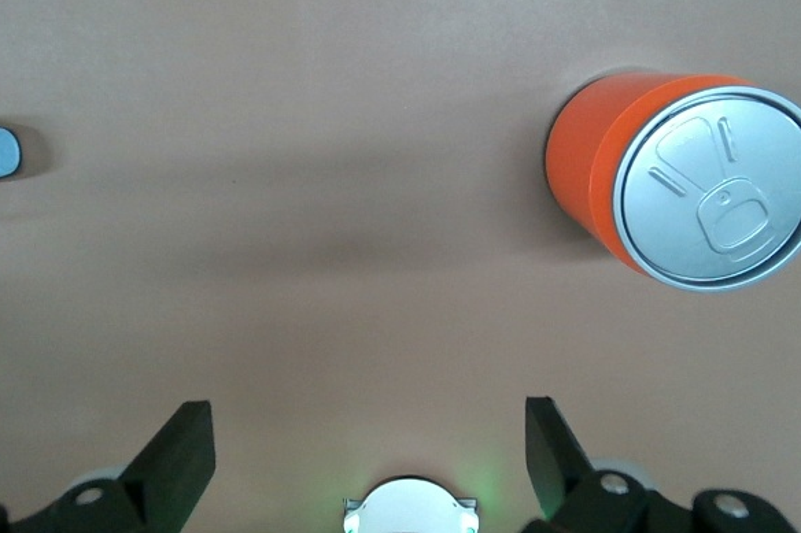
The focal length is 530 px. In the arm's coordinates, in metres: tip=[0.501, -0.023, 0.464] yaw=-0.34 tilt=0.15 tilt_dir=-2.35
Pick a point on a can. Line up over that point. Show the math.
Can: pixel (693, 173)
Spot straight below the gripper: (416, 165)
Offset right in the image: about 0.218 m
Offset up in the image: about 0.025 m
Image right, in the arm's axes = (cos(yaw), sin(yaw)) = (cos(-0.34), sin(-0.34)) = (0.943, -0.333)
Image up, in the arm's axes = (-sin(yaw), cos(yaw)) = (0.333, 0.943)
Move = offset right * image right + offset up * image up = 0.218 * (0.943, -0.333) + 0.025 * (0.333, 0.943) = (0.214, -0.049) m
Goal = tip + move = (0.501, -0.023) + (0.214, -0.049) = (0.715, -0.072) m
Length of the move = sqrt(0.214^2 + (-0.049)^2) = 0.220 m
Lined up before the move (within 0.02 m)? 0.220 >= 0.02, so no
